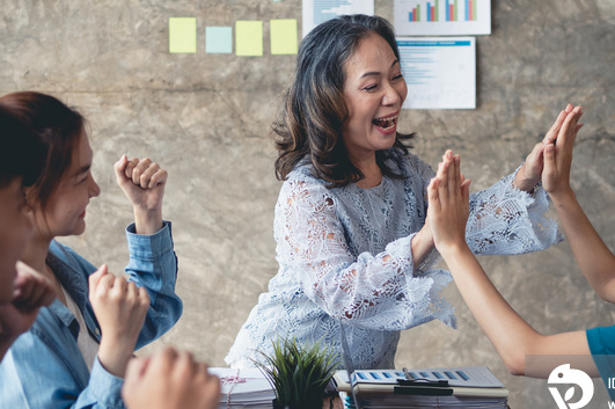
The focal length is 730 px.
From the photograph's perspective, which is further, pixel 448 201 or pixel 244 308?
pixel 244 308

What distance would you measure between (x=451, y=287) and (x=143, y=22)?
1867mm

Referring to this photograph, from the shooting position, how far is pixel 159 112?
336cm

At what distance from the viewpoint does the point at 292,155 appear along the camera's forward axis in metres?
2.03

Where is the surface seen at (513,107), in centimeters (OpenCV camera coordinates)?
(96, -45, 335)

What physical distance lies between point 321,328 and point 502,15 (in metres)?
2.00

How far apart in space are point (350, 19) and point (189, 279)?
1757 millimetres

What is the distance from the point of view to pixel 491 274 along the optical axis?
3400 millimetres

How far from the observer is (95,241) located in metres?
3.41

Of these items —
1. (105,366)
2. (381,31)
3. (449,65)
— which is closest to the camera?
(105,366)

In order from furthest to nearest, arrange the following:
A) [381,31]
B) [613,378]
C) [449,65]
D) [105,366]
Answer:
[449,65] → [381,31] → [613,378] → [105,366]

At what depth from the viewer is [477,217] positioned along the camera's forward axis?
185 cm

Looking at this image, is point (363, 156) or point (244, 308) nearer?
point (363, 156)

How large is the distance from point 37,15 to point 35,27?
52 mm

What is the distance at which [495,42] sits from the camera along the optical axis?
332 cm

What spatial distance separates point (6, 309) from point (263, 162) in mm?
2342

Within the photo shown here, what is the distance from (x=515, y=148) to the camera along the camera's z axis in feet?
11.0

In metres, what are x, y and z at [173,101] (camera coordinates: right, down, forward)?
(-0.61, -0.47, 3.35)

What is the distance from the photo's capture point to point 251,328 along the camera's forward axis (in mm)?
2060

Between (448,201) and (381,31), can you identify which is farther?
(381,31)

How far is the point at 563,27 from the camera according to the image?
333cm

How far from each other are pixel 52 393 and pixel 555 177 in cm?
129

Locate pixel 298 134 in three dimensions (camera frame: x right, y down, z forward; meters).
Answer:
(-0.03, -0.19, 2.04)
